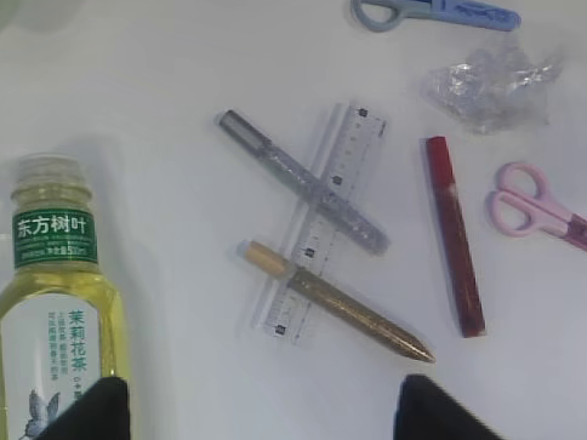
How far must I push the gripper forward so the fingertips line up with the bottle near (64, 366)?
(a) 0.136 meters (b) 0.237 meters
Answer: (a) 0.136 meters
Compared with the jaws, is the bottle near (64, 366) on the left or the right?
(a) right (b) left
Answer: (b) left
